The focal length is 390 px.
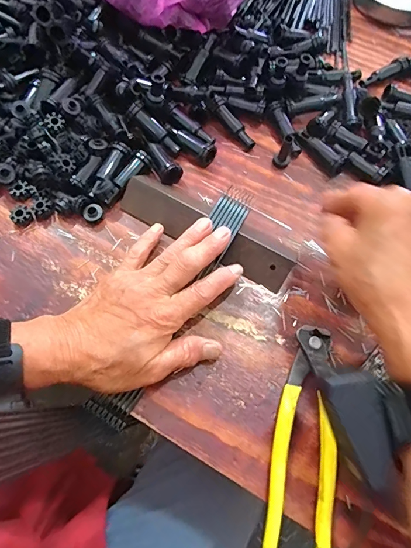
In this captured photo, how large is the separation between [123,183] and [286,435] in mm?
271

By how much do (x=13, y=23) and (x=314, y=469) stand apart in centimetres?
55.8

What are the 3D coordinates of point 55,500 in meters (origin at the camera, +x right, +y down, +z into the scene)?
(-0.201, 0.301, 0.551)

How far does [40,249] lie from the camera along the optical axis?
371 mm

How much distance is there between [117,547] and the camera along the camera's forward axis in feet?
1.373

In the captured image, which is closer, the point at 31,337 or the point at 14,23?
the point at 31,337

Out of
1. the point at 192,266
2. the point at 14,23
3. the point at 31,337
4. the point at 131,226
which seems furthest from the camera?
the point at 14,23

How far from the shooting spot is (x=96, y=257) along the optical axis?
0.372 metres

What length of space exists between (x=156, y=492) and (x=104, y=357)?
223mm

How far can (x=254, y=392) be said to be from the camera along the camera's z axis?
1.096 ft

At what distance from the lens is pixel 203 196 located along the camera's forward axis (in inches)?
15.96

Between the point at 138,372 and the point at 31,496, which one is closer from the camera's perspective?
the point at 138,372

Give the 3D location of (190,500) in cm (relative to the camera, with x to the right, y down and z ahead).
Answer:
(-1.5, 23.5, 42.9)

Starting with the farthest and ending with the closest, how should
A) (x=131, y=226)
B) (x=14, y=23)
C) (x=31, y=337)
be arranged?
(x=14, y=23)
(x=131, y=226)
(x=31, y=337)

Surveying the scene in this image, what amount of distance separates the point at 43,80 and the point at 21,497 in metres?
0.504

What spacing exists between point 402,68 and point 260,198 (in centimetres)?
27.5

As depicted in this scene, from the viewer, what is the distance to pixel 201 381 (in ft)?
1.104

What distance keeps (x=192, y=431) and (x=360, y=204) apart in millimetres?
217

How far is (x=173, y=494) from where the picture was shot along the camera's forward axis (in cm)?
43.2

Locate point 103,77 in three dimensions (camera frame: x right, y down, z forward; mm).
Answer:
(-109, -211, 408)

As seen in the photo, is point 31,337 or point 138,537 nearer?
point 31,337

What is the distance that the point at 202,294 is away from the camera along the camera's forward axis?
0.325 meters

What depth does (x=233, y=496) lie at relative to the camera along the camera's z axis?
42.6cm
